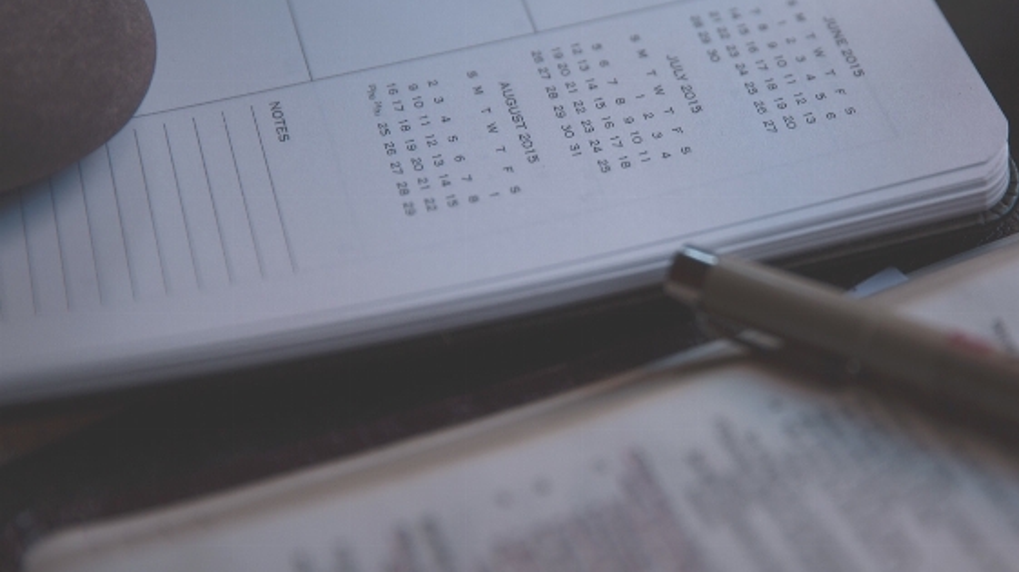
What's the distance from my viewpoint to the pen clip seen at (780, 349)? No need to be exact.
The camera is 10 in from the pen clip seen at (780, 349).

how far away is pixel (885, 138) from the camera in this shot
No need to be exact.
The depth is 11 in.

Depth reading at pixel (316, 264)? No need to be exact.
The camera is 10 in from pixel (316, 264).

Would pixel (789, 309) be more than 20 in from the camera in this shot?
no

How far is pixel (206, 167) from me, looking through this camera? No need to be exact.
Depth: 11 in.

